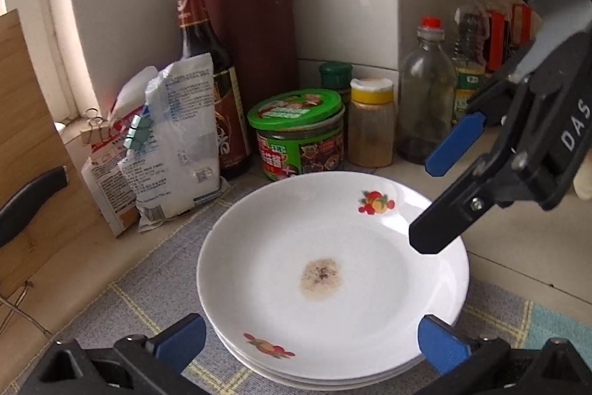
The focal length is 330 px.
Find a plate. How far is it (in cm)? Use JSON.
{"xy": [310, 272], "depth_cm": 22.6}
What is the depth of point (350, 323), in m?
0.197
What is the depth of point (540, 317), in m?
0.205
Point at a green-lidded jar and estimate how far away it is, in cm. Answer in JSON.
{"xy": [297, 127], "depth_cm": 30.1}
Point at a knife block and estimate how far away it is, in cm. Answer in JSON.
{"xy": [251, 12], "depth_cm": 30.0}
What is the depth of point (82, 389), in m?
0.056
